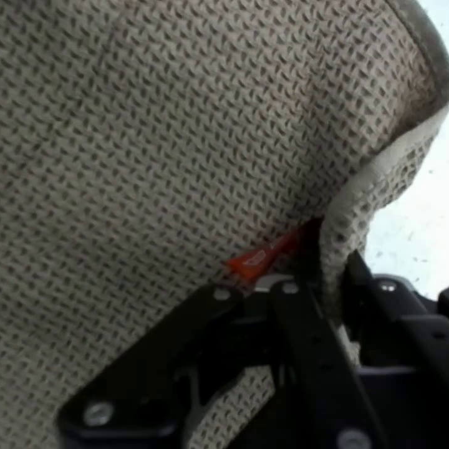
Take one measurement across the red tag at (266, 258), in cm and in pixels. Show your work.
Real span ≈ 2.5 cm
Endpoints: (235, 273), (296, 244)
Span in pixels = √((296 − 235)² + (273 − 244)²) = 68 px
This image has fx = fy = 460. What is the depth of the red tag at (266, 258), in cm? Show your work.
Distance from the camera = focal length × real span / span in pixels = 460 × 2.5 / 68 = 16.9 cm
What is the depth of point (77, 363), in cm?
17.3
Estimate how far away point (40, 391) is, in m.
0.172
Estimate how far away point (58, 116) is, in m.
0.155
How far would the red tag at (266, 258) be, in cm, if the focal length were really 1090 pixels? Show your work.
Distance from the camera = focal length × real span / span in pixels = 1090 × 2.5 / 68 = 40.1 cm
